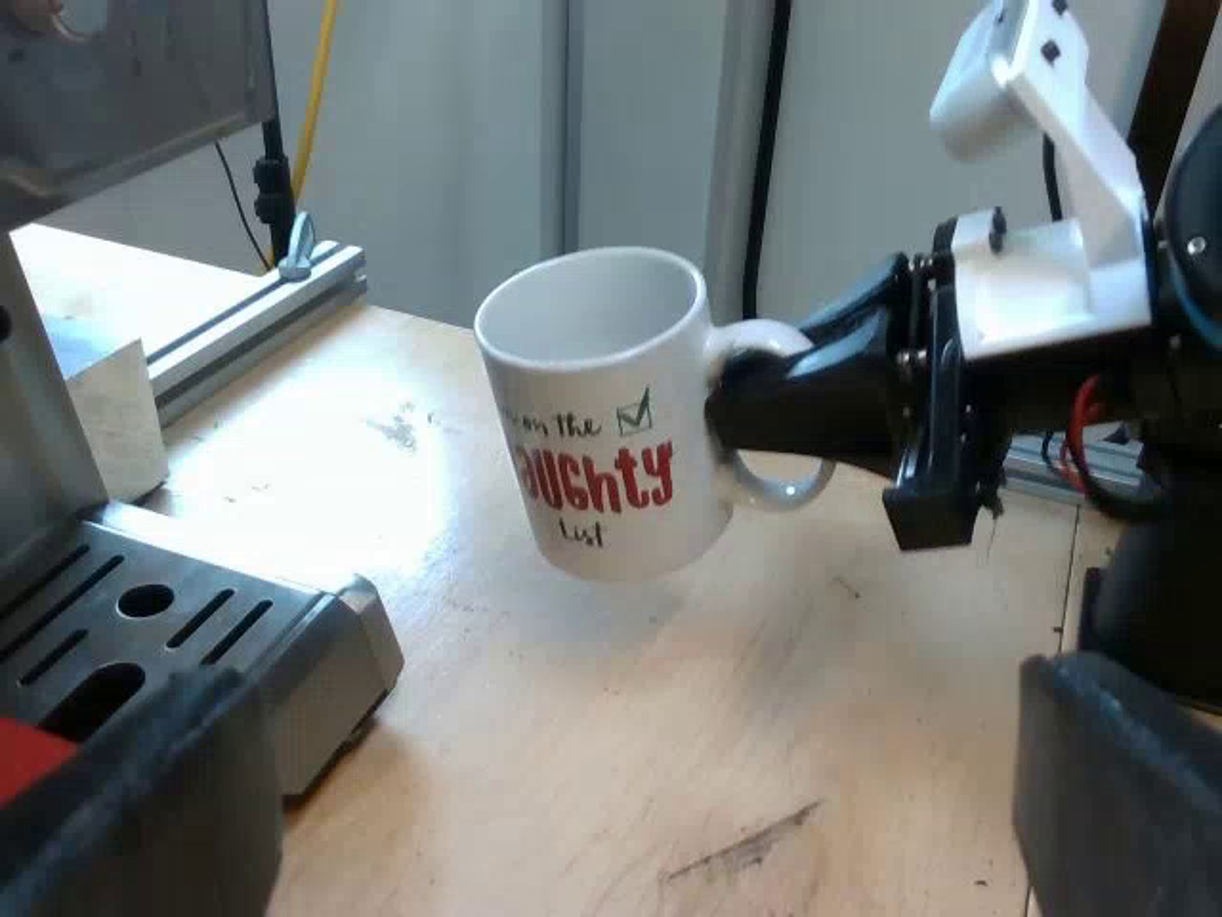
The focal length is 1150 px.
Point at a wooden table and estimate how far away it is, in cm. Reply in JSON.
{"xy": [573, 765], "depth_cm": 43.4}
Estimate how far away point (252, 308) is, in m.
0.669
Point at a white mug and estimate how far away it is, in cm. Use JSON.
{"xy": [602, 411], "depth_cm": 37.0}
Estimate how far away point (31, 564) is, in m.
0.422
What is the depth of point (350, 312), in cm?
73.8
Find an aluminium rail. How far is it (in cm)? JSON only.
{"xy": [258, 306], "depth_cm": 67.2}
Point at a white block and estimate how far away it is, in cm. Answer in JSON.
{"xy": [105, 411], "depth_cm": 51.6}
